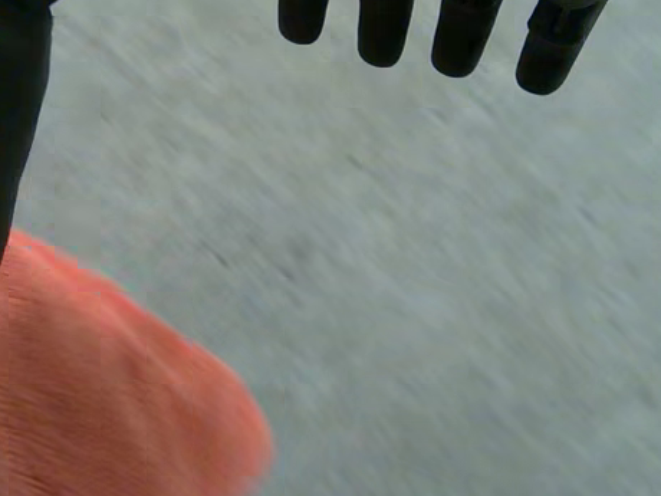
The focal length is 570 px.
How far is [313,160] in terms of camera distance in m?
0.614

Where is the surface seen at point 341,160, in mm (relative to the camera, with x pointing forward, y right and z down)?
(620, 11, -95)

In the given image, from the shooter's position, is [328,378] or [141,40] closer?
[141,40]

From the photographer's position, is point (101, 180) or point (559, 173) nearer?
point (101, 180)

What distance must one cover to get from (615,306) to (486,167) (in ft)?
0.808

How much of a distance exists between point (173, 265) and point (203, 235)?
46mm

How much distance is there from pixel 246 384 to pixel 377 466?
197 millimetres

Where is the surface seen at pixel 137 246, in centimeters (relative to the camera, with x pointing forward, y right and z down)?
(59.0, -20.7, -0.2)

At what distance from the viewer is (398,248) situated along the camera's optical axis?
650 millimetres

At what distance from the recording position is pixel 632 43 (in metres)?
0.666

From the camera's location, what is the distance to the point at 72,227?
0.573 meters

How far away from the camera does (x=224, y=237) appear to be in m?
0.608

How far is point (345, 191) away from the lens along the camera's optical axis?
62.6 cm

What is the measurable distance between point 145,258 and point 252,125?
0.181 m

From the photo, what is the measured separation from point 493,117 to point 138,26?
389mm

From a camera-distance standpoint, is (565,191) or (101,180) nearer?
(101,180)

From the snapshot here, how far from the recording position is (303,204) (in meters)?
0.620

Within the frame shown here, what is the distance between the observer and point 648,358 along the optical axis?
0.742m

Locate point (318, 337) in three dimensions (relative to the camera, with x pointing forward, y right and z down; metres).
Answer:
(0.649, -0.015, 0.102)

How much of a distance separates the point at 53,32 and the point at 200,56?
0.145m

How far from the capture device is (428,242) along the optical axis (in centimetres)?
65.6
